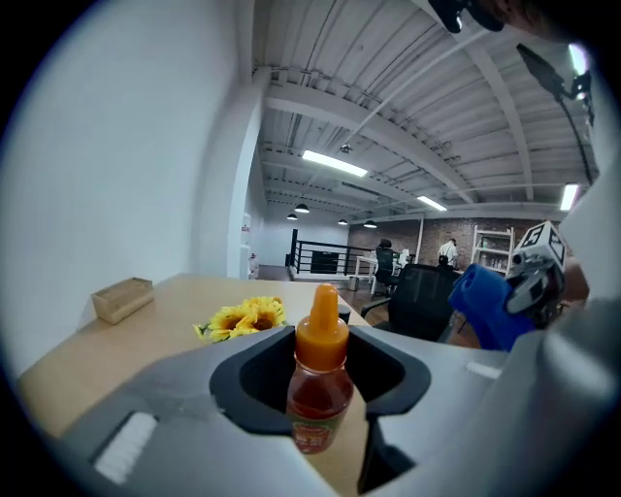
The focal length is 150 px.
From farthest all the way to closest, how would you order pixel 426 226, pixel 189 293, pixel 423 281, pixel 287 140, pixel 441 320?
pixel 426 226 → pixel 287 140 → pixel 423 281 → pixel 441 320 → pixel 189 293

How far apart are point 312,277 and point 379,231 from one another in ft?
10.98

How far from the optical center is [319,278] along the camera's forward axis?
12.166 ft

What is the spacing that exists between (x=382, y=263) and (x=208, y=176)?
9.712 feet

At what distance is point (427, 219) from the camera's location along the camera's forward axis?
4194 millimetres

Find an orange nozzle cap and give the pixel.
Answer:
(322, 342)

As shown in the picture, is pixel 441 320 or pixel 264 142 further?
pixel 264 142

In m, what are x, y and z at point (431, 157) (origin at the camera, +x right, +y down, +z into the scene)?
(2.010, -1.587, 1.841)

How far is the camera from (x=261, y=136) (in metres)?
2.37

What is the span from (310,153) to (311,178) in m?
1.95

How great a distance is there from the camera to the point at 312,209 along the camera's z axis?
4.70m

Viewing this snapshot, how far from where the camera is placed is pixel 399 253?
3306 millimetres

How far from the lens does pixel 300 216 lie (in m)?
4.69

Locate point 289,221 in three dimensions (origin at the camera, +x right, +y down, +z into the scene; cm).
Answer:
(-76.8, -94.9, 470.0)

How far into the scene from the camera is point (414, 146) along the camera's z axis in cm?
172.4

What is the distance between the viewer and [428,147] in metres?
1.81

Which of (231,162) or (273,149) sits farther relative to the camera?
(273,149)

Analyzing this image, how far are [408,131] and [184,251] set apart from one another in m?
3.11
